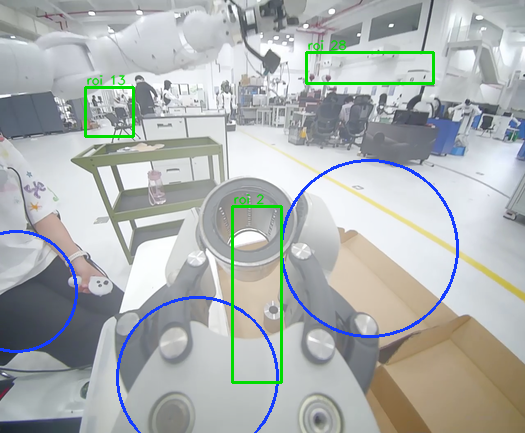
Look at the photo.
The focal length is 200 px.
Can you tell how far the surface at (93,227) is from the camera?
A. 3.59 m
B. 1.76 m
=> B
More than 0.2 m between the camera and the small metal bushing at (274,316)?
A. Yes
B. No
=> A
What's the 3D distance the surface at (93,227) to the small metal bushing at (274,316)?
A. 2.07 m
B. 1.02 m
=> A
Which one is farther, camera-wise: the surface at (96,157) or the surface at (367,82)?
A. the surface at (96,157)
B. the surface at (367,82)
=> B
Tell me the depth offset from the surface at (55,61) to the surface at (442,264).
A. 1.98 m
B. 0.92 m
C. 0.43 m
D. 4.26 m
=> B
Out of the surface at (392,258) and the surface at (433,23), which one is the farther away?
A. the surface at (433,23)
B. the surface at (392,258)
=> A
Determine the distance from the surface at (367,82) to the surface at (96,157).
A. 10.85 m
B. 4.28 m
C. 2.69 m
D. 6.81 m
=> D
